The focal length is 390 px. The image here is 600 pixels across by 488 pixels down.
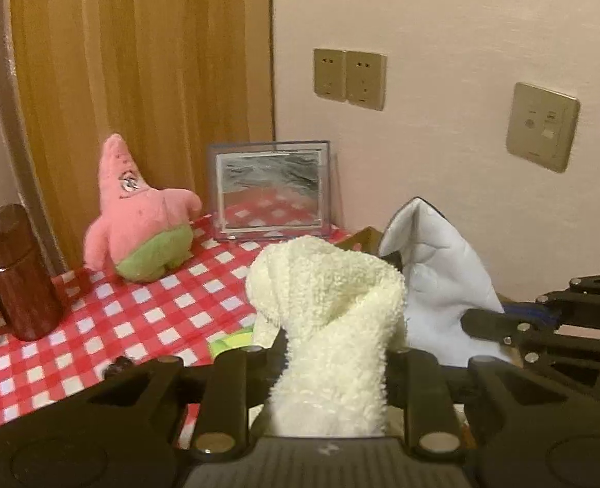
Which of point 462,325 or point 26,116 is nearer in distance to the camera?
point 462,325

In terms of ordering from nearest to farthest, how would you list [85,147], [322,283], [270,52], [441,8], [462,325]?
1. [322,283]
2. [462,325]
3. [441,8]
4. [85,147]
5. [270,52]

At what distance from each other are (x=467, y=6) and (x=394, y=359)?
47.9 cm

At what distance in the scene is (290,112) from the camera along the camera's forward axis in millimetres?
778

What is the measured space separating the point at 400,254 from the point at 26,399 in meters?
0.529

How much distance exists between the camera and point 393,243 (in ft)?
0.766

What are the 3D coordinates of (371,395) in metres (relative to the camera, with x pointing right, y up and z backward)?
(0.017, -0.037, -0.088)

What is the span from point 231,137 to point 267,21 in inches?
10.22

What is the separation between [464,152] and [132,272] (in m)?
0.545

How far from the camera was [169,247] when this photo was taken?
621 millimetres

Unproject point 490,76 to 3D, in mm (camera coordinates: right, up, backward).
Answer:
(236, 212, -406)

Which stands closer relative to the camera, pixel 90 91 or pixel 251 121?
pixel 90 91

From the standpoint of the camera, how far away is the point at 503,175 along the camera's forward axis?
17.57 inches

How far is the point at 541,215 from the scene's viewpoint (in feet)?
1.374

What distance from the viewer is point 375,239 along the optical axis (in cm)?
63.1

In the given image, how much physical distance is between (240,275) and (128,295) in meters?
0.197

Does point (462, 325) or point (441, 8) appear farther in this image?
point (441, 8)

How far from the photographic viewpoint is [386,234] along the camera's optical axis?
22.9 centimetres

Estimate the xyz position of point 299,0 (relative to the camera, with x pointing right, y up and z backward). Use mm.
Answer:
(-9, 462, -628)

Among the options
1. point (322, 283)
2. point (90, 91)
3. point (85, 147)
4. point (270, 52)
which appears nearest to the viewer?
point (322, 283)

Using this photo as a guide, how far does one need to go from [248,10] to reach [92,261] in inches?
21.90

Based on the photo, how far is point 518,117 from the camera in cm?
39.4

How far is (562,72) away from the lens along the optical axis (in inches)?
12.93
